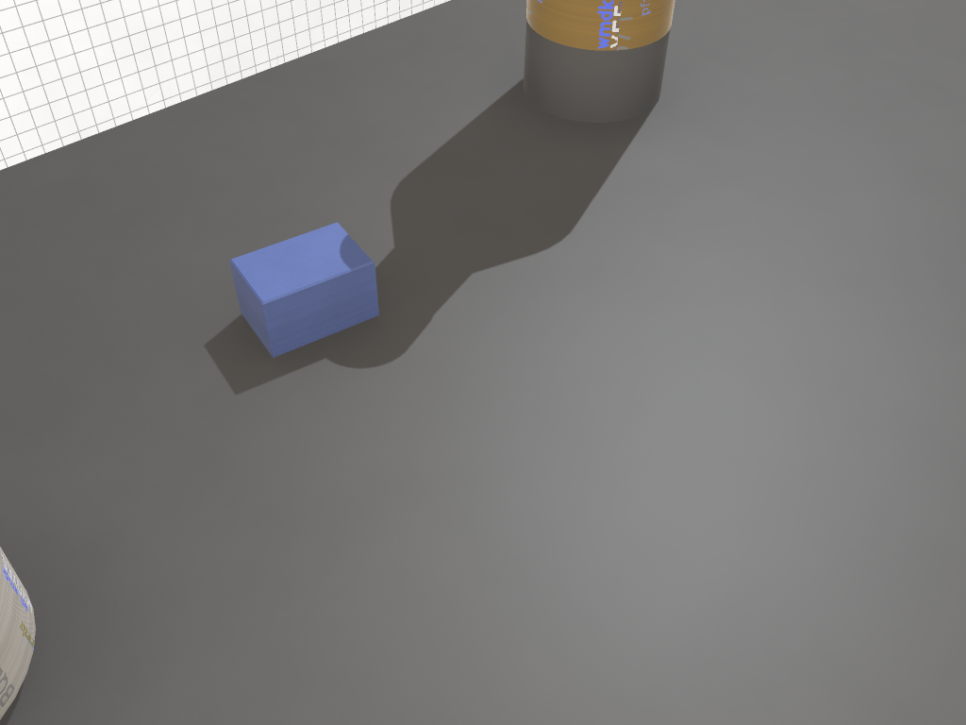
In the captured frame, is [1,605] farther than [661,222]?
No

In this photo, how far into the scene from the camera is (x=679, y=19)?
589 millimetres

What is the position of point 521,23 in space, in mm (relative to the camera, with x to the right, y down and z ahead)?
(24, -210, 583)

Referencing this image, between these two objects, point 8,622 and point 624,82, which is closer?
point 8,622

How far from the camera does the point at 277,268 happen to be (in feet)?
1.178

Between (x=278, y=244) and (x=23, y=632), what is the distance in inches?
6.70

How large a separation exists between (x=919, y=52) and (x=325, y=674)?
0.501 meters

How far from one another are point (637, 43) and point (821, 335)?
0.184 metres

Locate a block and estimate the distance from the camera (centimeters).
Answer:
(306, 288), 35.2 centimeters

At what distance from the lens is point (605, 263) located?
1.342 feet

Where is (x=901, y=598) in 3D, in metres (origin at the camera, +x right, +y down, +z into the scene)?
(0.129, 0.073, 0.290)

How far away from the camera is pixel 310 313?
361mm

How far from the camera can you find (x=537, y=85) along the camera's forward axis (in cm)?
50.0

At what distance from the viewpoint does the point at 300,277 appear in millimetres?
356

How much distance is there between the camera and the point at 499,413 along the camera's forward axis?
1.130ft

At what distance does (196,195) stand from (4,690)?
0.254 m

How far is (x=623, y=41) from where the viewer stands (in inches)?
18.34

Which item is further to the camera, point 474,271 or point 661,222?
point 661,222
